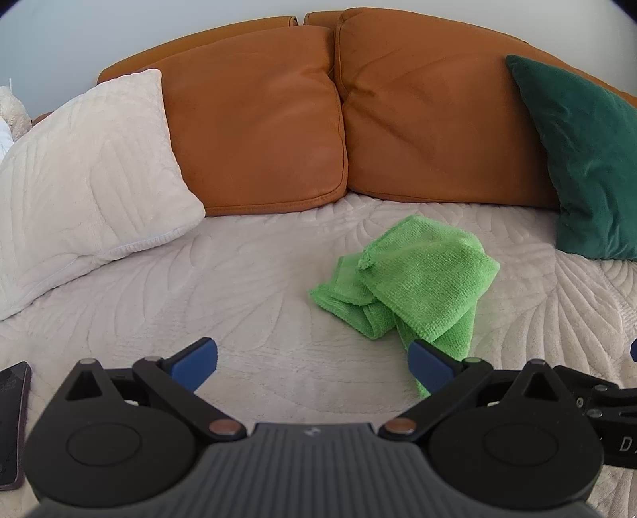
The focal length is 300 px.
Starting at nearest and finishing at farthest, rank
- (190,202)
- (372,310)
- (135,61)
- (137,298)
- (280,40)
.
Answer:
(372,310)
(137,298)
(190,202)
(280,40)
(135,61)

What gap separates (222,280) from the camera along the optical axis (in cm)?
29.4

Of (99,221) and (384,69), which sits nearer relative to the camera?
(99,221)

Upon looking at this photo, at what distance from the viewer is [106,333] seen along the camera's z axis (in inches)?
9.16

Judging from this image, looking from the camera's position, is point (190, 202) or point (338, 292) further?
point (190, 202)

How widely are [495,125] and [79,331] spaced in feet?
2.135

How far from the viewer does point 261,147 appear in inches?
16.69

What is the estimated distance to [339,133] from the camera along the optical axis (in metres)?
0.458

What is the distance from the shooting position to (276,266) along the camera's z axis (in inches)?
12.22

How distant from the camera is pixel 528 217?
1.262 ft

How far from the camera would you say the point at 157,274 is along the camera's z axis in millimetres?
308

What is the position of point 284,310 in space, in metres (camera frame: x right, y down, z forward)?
(-0.029, 0.044, 0.254)

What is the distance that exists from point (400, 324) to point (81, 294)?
36.1 cm

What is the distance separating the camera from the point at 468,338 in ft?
0.656

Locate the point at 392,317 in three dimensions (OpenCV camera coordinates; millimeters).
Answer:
(58, 46, 227)

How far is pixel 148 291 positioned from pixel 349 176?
1.119 ft

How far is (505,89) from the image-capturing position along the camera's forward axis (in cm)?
39.3

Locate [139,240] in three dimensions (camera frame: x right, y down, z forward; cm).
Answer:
(-21.4, -2.3, 31.0)

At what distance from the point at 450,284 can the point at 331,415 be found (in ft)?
0.396

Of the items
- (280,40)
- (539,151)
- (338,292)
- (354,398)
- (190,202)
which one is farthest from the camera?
(280,40)

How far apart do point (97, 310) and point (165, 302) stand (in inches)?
3.57

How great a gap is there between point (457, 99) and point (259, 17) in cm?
54.0

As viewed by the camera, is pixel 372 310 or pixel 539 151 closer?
pixel 372 310
